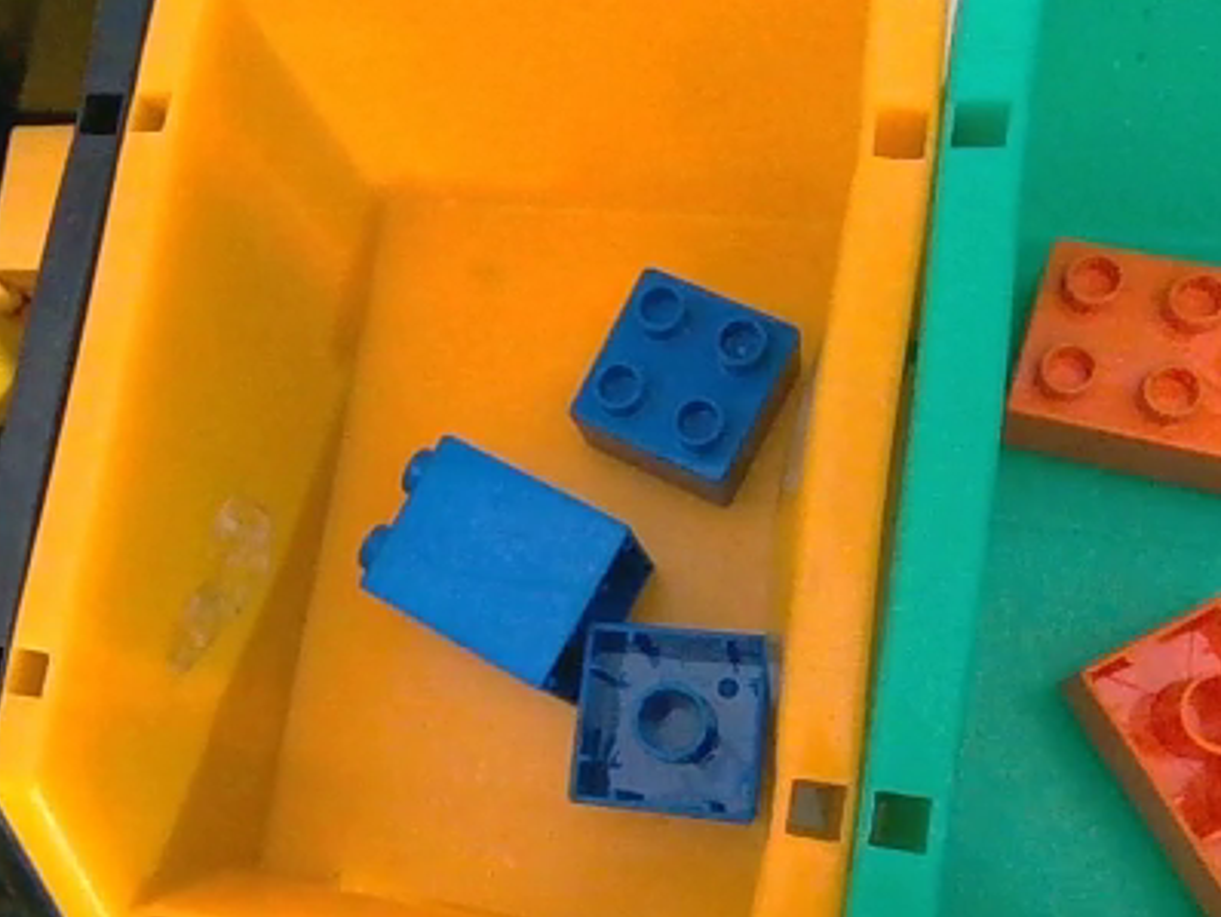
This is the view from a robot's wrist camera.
To grasp the blue brick @ (x=492, y=559), what opening width is needed?

approx. 0.041 m

